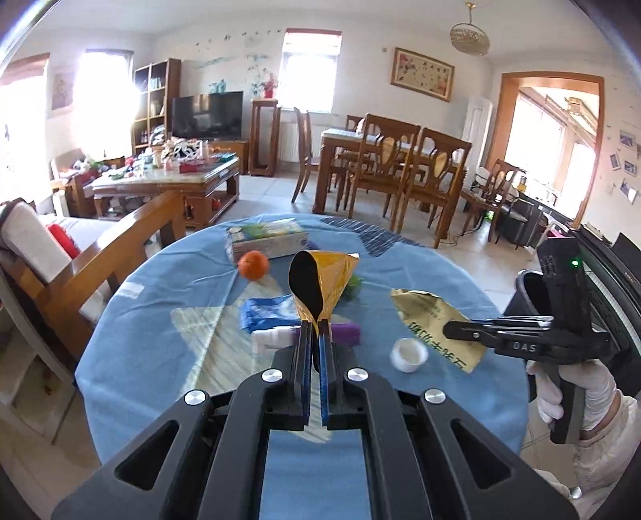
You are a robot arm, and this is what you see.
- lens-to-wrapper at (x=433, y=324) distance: 239 mm
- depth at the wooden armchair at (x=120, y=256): 680 mm
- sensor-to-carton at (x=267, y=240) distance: 351 mm
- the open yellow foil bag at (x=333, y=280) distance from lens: 138 mm
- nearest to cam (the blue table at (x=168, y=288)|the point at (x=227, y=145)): the blue table at (x=168, y=288)
